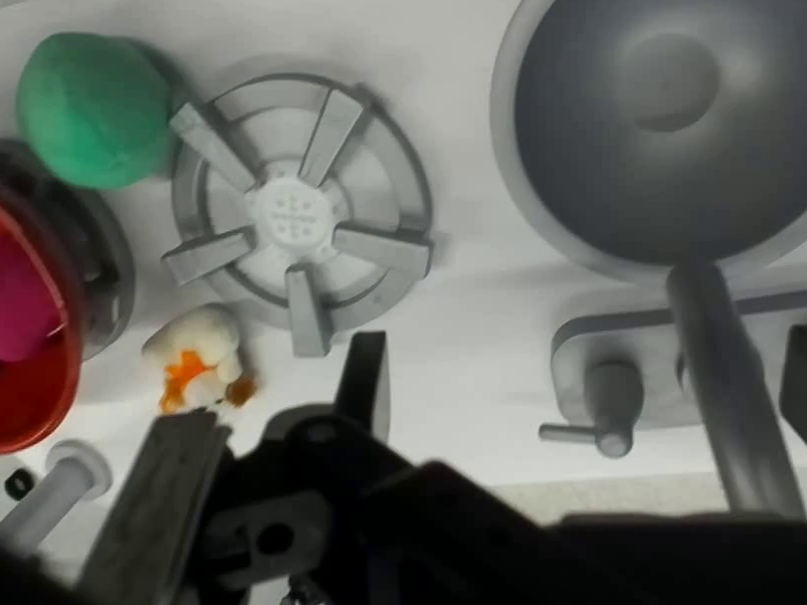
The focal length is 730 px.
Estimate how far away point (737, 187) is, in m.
0.315
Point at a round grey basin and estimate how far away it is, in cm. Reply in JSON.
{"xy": [691, 100], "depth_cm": 31.1}
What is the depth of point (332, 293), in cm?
37.5
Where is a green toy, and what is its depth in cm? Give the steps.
Location: (94, 93)
Edges: (96, 35), (96, 188)
Size in pixels = 188 - 35 = 153 px
True size ≈ 6.7 cm
Depth = focal length × true size / size in pixels = 730 × 6.7 / 153 = 32.0 cm
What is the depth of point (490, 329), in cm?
37.0
